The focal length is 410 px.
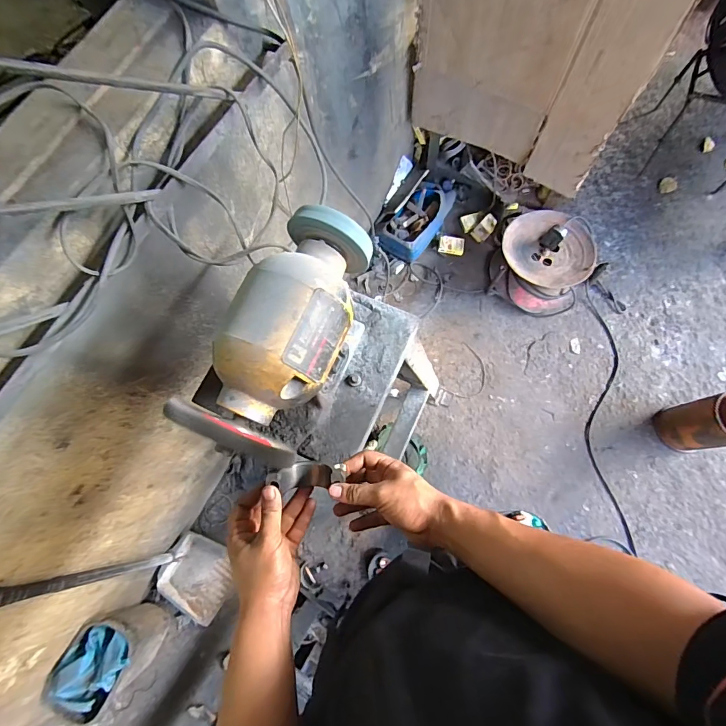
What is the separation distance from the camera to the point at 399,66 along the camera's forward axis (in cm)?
112.2

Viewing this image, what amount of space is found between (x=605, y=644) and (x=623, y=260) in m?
1.48

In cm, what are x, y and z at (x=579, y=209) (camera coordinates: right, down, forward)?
(79.9, -56.6, 150.1)

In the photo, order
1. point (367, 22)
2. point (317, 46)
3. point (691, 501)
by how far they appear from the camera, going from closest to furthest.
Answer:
point (317, 46) → point (367, 22) → point (691, 501)

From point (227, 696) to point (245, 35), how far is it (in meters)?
0.89

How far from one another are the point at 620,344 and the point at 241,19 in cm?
136.4

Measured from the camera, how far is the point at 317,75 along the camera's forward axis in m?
0.85

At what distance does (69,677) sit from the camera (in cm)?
98.7

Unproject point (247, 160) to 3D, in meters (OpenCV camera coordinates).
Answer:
(-0.225, -0.394, 0.790)

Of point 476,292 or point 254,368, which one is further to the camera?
point 476,292

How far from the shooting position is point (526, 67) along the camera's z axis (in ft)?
3.21

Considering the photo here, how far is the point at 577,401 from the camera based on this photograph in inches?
52.36

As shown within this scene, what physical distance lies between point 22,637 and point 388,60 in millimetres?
1582

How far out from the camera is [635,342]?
1.36 meters

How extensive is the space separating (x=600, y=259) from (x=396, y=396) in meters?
0.88

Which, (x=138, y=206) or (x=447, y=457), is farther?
(x=447, y=457)

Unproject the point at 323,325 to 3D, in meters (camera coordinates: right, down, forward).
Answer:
(-0.043, -0.041, 0.442)

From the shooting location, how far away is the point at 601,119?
3.176 feet

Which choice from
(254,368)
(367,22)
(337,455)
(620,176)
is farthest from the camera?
(620,176)

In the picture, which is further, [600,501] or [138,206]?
[600,501]

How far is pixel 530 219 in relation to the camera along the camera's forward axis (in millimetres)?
1301

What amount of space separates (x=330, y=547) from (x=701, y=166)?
6.154 feet

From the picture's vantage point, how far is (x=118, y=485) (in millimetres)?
900
